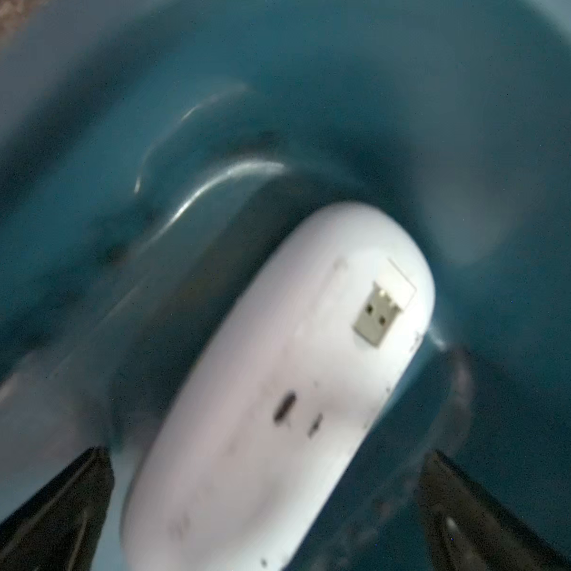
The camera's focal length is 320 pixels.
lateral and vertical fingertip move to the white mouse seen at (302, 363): right: 0.4 inches; up: 1.3 inches
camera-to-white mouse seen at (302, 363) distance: 3.2 inches
